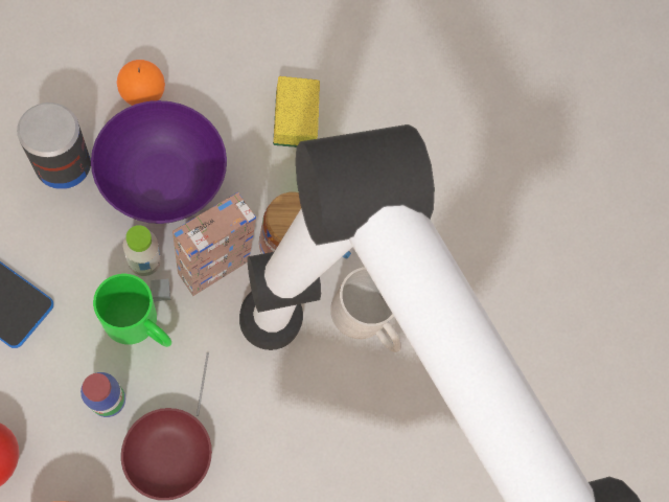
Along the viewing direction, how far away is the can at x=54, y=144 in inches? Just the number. 36.9
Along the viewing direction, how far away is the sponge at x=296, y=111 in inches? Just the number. 42.6
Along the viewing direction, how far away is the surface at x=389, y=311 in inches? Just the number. 40.1
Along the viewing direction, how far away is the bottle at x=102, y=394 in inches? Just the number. 33.6
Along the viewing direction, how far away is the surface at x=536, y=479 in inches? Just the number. 17.3
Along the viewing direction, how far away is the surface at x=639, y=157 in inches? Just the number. 46.8
